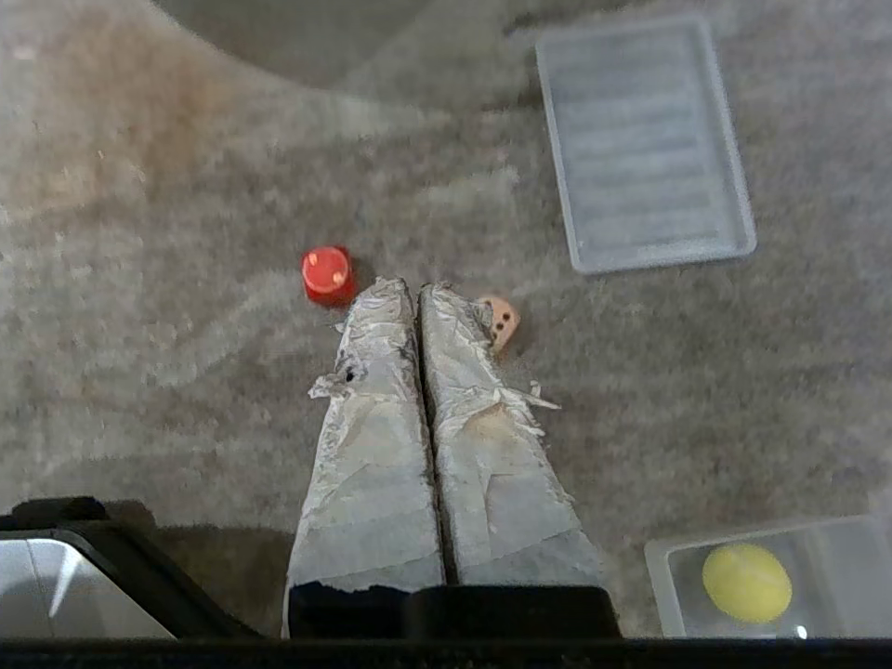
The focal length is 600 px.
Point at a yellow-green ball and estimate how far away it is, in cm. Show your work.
Location: (748, 583)
Edges: (747, 543), (747, 622)
Size in pixels = 622 − 543 = 79 px
Real size ≈ 6.7 cm
Depth = focal length × real size ÷ size in pixels = 600 × 6.7 ÷ 79 = 50.9 cm
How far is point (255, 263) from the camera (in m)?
0.663
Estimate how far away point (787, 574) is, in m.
0.566
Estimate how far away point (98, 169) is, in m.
0.699
